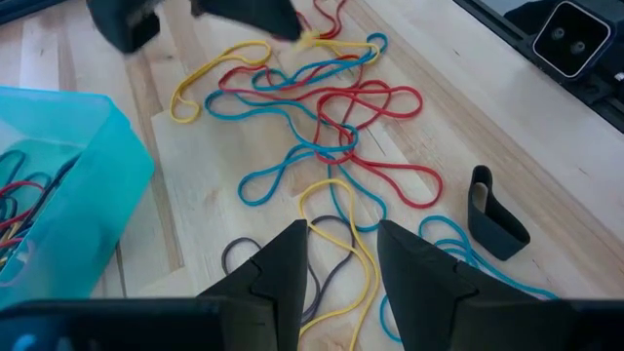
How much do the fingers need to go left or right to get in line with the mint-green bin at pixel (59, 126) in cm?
Left by 22.7 centimeters
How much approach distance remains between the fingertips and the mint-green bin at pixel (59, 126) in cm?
Roughly 16.7 centimeters
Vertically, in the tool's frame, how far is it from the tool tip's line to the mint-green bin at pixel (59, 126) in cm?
Up by 0.7 centimeters
